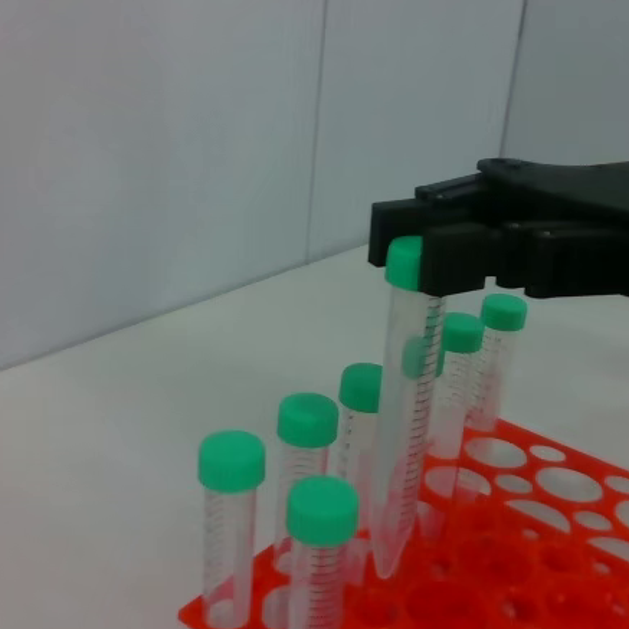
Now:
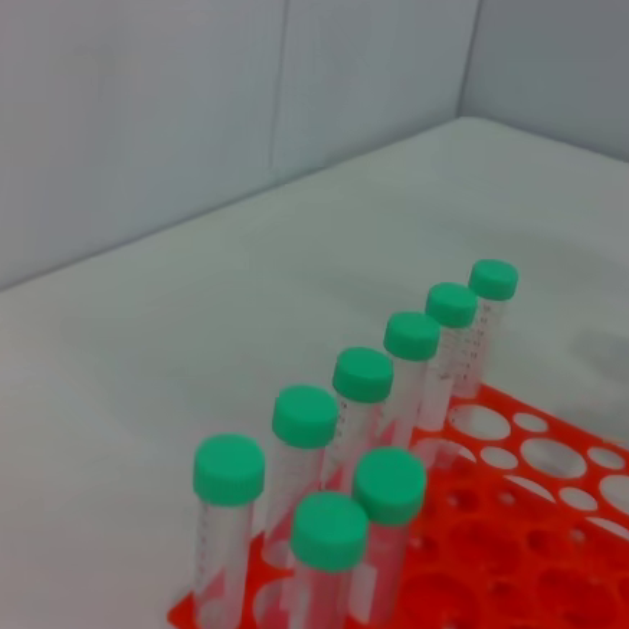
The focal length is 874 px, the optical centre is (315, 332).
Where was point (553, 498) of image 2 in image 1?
[568, 522]
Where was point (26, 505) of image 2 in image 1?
[58, 537]
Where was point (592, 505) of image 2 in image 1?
[606, 526]
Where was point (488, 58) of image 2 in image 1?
[520, 142]
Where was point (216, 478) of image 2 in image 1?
[217, 464]
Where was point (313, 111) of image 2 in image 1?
[347, 190]
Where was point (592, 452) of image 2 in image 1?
[609, 480]
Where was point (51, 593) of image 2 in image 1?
[77, 615]
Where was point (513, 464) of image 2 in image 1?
[528, 489]
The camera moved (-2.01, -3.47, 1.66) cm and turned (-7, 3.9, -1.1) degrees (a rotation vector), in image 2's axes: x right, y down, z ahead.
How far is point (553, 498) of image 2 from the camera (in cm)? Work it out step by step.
Match in image 1: (568, 522)
Lens distortion: small
With the camera's turn undone = (568, 522) rotated by (7, -3.9, 1.1) degrees = (498, 414)
Disparity in y = 414 - 498 = -84 px
Pixels from centre = 414 - 332 = 82 px
Depth = (focal length · move down - pixels from centre · move ahead) / disparity = (874 · (-3.47) - 82 · 1.66) / (-84) = (-3032.78 - 136.12) / (-84) = -3168.9 / (-84) = 37.7 cm
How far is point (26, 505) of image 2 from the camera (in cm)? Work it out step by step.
Match in image 1: (58, 537)
Lens distortion: small
With the camera's turn undone = (58, 537) rotated by (7, -3.9, 1.1) degrees = (-5, 425)
Disparity in y = 425 - 505 = -80 px
Pixels from centre = 425 - 332 = 93 px
Depth = (focal length · move down - pixels from centre · move ahead) / disparity = (874 · (-3.47) - 93 · 1.66) / (-80) = (-3032.78 - 154.38) / (-80) = -3187.16 / (-80) = 39.8 cm
